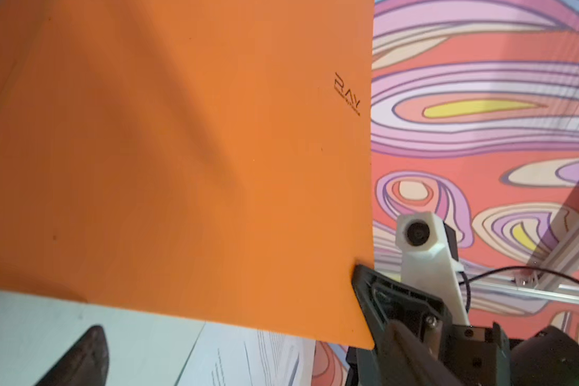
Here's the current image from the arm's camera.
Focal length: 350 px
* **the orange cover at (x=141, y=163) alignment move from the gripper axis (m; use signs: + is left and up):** (+0.033, +0.028)
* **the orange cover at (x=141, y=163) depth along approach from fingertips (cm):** 4.4
